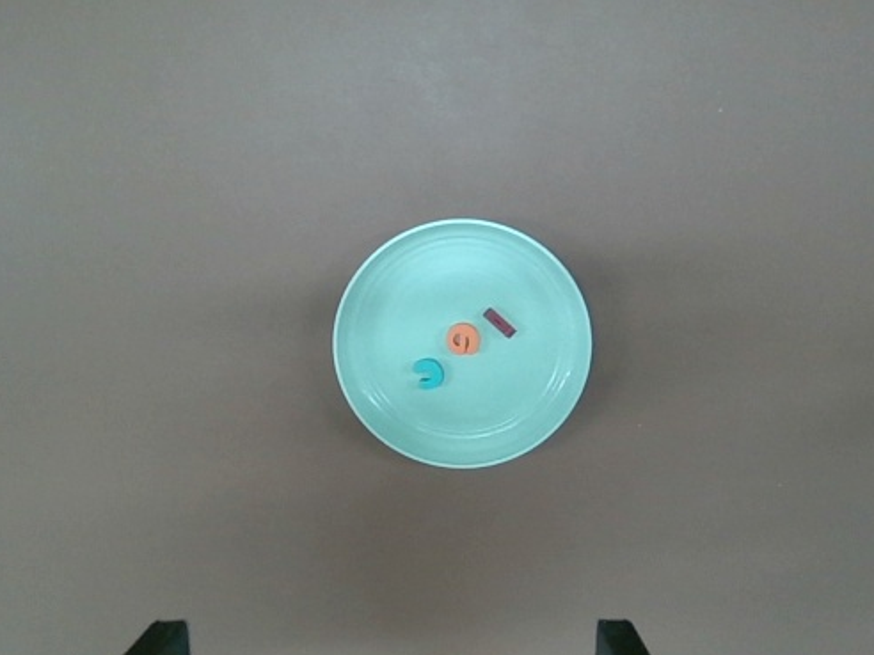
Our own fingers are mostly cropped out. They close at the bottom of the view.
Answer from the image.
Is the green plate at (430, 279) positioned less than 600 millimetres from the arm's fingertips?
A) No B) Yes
B)
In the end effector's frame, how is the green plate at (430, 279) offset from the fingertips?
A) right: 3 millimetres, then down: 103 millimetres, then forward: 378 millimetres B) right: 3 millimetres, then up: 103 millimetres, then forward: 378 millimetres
B)
